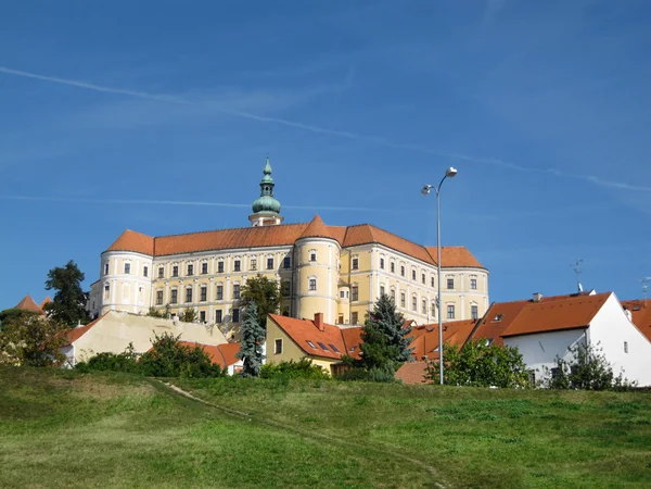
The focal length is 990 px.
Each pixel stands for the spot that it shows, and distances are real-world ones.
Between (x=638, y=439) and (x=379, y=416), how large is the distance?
379 inches

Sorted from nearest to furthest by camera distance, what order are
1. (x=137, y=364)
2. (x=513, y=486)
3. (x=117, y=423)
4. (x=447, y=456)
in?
(x=513, y=486) → (x=447, y=456) → (x=117, y=423) → (x=137, y=364)

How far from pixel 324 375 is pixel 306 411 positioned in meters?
26.7

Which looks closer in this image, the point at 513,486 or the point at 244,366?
the point at 513,486

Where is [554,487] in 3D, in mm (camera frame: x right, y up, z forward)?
(5171, -5465, 22297)

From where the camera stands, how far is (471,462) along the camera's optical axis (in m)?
25.9

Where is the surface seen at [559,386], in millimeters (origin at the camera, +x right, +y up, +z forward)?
(12067, -7307, 51062)

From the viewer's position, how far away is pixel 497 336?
2921 inches

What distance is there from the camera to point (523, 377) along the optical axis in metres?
54.3

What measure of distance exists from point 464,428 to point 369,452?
5.07 m

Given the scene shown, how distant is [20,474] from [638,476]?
14.8 metres

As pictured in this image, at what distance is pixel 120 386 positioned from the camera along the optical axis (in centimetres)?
4000

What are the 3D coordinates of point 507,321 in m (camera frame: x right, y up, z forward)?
(13.94, -5.87, 75.88)

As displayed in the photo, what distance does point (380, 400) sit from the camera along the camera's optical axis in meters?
37.8

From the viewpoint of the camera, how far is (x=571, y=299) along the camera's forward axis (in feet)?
231

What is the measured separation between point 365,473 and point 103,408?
1520cm

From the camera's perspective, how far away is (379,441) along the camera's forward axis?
98.8 feet

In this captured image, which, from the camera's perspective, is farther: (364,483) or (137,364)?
(137,364)

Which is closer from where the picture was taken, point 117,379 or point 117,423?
point 117,423

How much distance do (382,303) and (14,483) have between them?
5475 cm

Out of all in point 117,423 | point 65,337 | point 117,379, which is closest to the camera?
point 117,423

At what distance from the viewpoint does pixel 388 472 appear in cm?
2461

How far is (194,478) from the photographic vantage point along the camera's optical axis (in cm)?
2378
